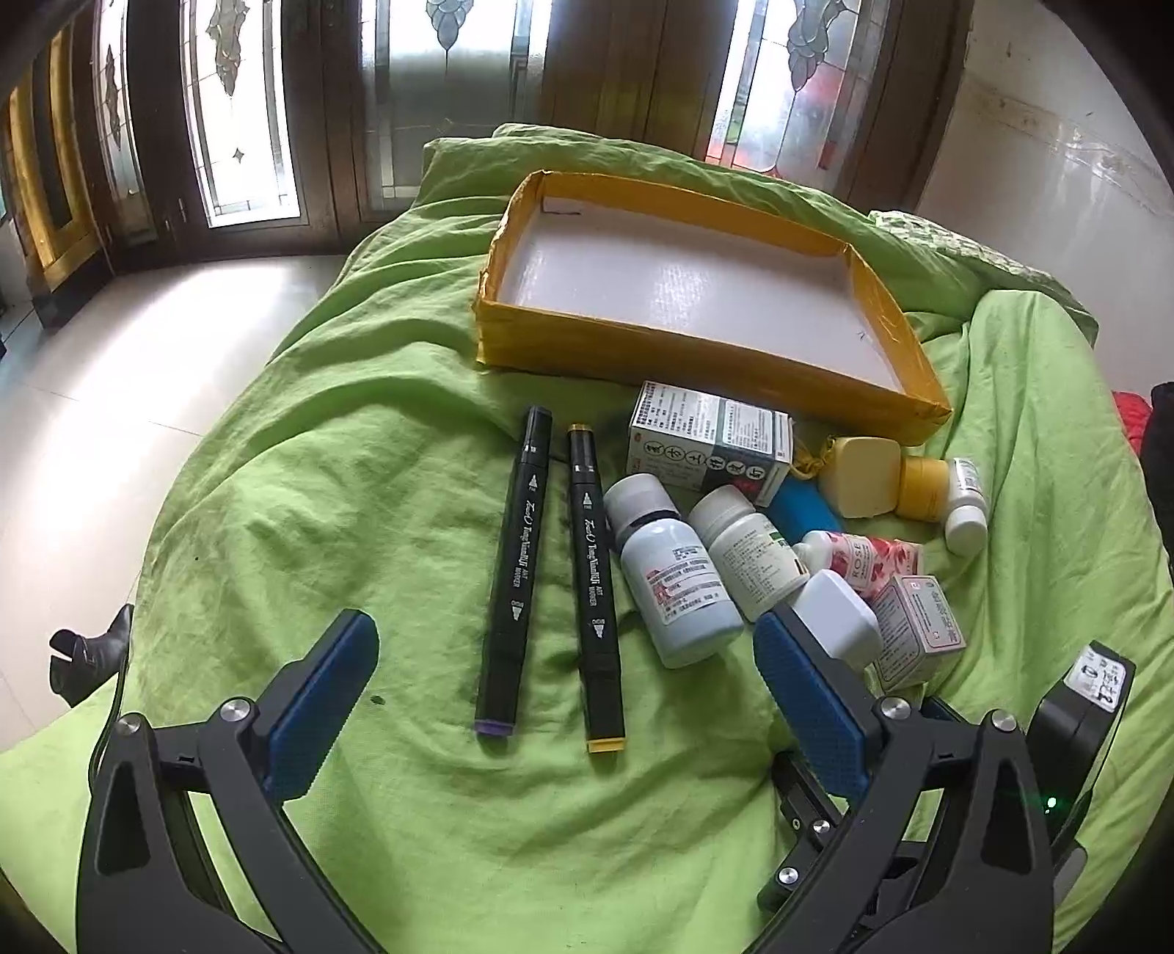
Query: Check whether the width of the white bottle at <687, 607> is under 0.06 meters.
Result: Yes
